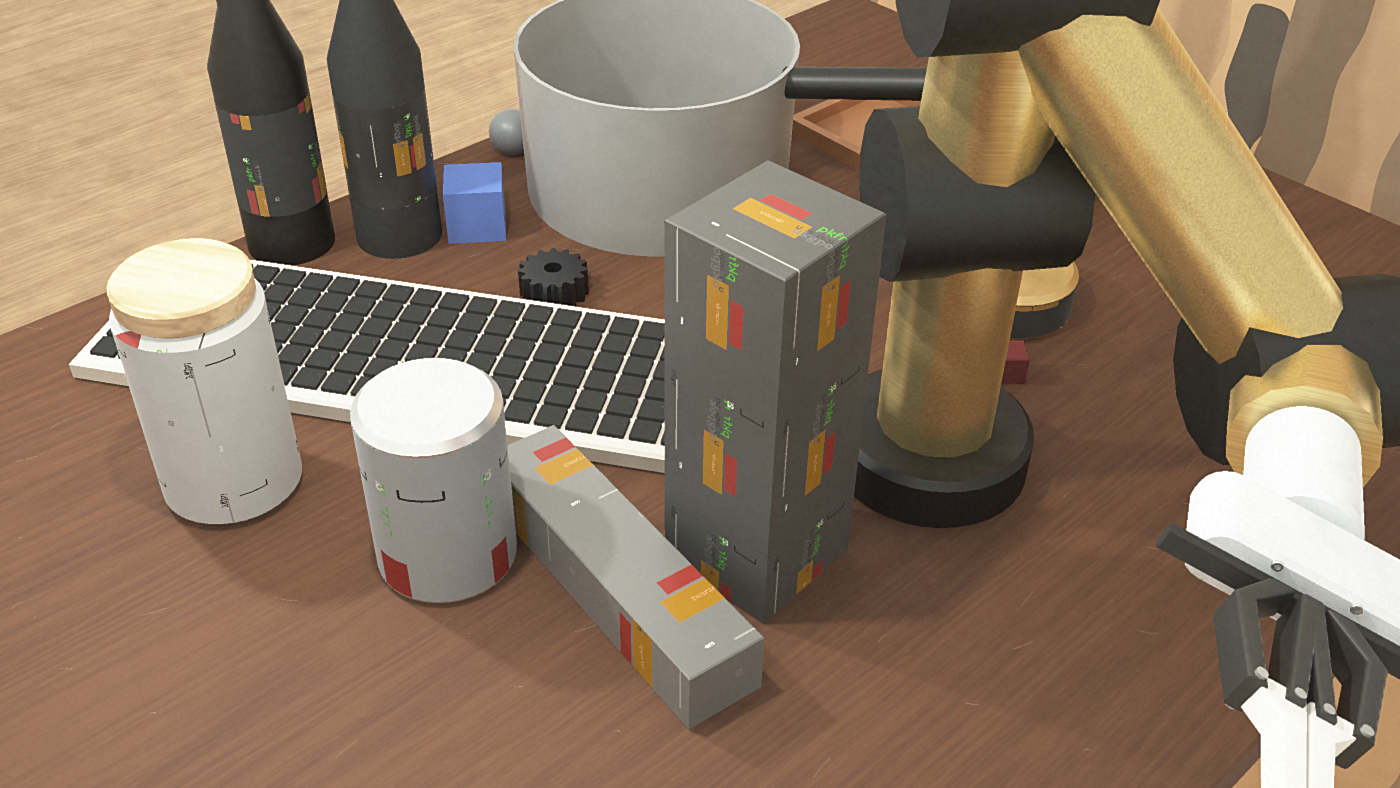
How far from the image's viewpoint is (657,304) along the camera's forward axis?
941 mm

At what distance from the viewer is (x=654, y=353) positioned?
34.34 inches

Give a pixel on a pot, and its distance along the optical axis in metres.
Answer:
(663, 152), 0.930 metres

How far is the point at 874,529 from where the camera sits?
78.0 centimetres

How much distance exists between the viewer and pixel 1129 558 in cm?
76.6

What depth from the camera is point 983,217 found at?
2.184 ft

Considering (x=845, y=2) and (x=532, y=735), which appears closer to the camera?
(x=532, y=735)

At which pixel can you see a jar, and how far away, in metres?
(205,379), 0.707 metres

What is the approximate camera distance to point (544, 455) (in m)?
0.77

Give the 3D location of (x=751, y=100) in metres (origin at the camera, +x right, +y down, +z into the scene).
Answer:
(0.034, -0.194, 0.931)

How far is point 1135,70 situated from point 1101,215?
0.45 m

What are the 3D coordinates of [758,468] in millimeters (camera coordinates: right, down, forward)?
(28, 35, 664)

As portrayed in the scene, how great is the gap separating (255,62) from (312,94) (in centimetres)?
189.8

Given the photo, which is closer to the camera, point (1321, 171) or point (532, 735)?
point (532, 735)

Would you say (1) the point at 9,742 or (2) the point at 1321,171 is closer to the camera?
(1) the point at 9,742

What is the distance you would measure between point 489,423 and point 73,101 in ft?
7.58

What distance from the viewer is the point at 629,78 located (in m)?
1.10

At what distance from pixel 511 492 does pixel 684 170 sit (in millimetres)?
302

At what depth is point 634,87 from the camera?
3.642 feet
